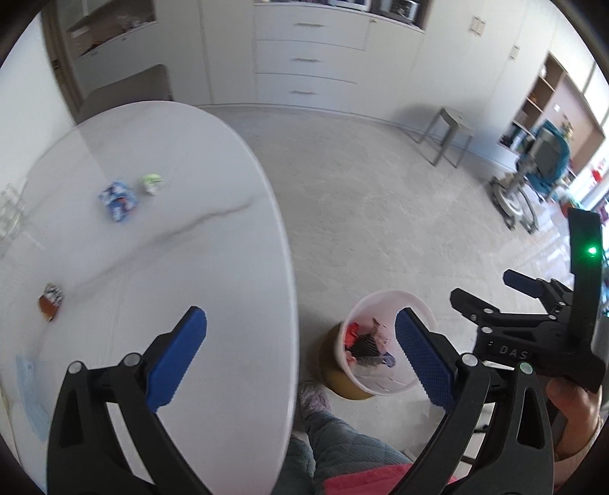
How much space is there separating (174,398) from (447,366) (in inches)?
10.97

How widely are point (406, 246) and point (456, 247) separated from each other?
392 mm

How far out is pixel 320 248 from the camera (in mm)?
1157

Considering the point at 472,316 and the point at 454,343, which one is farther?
the point at 454,343

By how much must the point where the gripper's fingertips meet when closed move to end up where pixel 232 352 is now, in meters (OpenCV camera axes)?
(-0.077, 0.083, 0.110)

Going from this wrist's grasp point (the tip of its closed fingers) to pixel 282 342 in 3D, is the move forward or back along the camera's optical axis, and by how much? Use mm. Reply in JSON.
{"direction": "forward", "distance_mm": 120}

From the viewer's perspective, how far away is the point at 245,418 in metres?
0.205

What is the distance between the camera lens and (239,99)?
165.9cm

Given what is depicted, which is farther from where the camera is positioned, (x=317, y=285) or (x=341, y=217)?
(x=341, y=217)

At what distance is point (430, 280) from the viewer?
3.660ft

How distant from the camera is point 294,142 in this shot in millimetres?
1526

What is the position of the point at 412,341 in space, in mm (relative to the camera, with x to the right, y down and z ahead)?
(51, 43, 93)

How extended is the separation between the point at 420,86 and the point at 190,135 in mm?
1835

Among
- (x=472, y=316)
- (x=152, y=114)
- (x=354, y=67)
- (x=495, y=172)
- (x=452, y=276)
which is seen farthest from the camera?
(x=495, y=172)

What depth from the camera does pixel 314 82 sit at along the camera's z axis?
4.911 ft

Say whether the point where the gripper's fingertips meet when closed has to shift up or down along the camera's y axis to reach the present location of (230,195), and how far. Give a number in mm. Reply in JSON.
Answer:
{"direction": "up", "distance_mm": 115}

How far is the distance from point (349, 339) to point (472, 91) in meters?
2.105

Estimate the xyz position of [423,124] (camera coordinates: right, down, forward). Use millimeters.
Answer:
(1091, -1101, 1664)

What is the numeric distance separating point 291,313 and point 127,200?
0.969 feet

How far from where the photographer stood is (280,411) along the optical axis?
0.699 ft

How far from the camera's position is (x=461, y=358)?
0.212 ft

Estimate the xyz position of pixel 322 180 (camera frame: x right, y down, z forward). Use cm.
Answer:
(13.5, -41.0, 137.2)

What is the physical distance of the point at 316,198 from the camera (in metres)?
1.303

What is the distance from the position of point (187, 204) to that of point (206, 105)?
6.385 ft

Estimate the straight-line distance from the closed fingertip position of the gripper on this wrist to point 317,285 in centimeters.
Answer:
94.8

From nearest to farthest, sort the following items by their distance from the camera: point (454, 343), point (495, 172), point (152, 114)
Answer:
point (152, 114) < point (454, 343) < point (495, 172)

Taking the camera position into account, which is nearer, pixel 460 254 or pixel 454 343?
pixel 454 343
